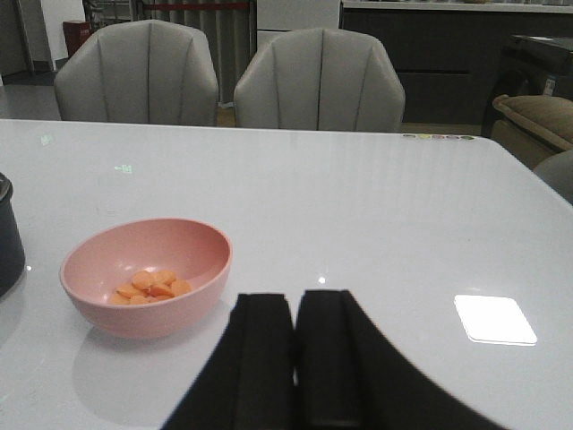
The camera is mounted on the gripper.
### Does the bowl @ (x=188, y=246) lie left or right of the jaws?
Left

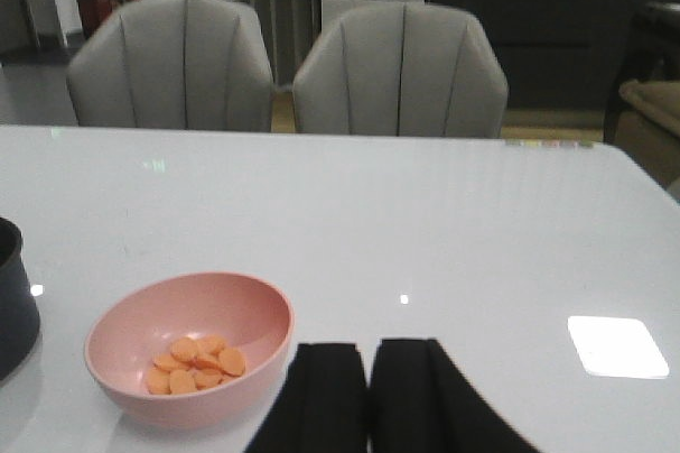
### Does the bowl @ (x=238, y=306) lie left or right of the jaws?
Left

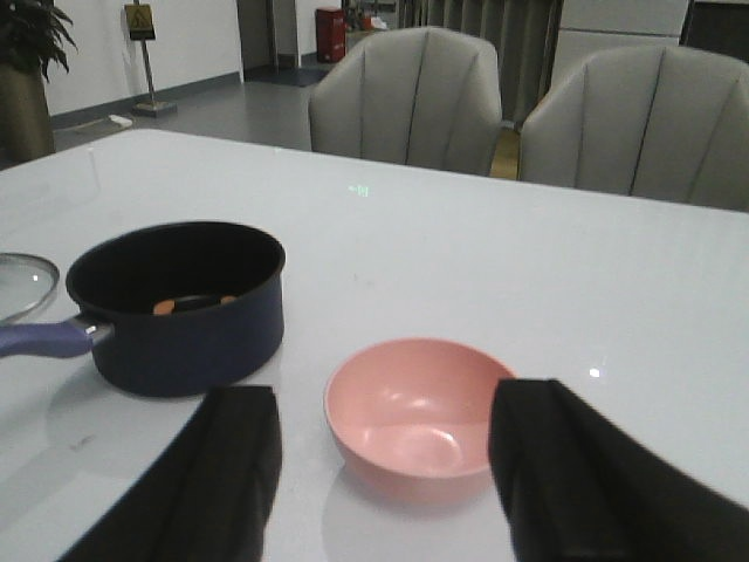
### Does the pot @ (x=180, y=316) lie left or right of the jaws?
Left

